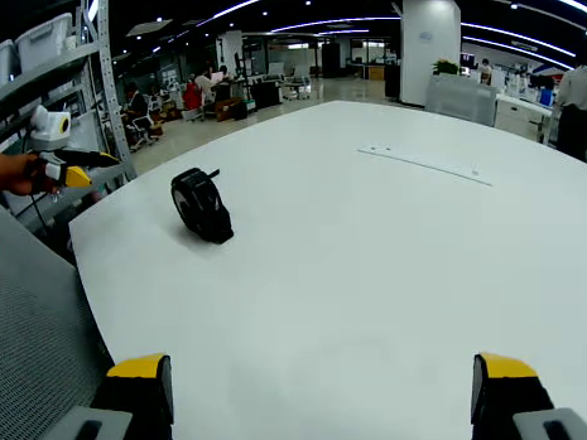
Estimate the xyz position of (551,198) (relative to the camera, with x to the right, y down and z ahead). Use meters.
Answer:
(0.511, -0.054, 0.347)

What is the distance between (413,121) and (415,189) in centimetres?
52.8

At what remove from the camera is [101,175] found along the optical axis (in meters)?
0.876

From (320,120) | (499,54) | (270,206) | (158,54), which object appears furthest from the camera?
(158,54)

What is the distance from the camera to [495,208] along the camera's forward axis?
0.340m

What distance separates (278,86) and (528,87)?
16.943 feet

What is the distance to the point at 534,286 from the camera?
206mm

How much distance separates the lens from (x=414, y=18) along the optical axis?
155.49 inches

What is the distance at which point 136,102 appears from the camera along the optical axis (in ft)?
11.740

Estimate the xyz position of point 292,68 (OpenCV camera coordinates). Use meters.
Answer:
(-0.118, -3.622, 5.657)

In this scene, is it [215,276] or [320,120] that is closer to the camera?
[215,276]

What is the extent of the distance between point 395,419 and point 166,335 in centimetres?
22.0

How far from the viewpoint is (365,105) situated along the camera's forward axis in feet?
3.449

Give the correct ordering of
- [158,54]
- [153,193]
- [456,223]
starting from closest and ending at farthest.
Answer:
1. [456,223]
2. [153,193]
3. [158,54]

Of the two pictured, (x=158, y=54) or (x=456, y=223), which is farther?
(x=158, y=54)

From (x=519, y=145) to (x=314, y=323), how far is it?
2.894ft

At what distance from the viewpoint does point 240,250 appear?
32.5cm

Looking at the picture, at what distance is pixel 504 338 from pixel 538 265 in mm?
142

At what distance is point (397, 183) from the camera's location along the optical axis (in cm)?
42.9

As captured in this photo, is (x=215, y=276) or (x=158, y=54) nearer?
(x=215, y=276)

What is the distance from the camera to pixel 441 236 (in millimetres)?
302

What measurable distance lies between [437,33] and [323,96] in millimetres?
2855

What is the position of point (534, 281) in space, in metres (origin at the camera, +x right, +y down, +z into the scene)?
(0.280, 0.070, 0.211)
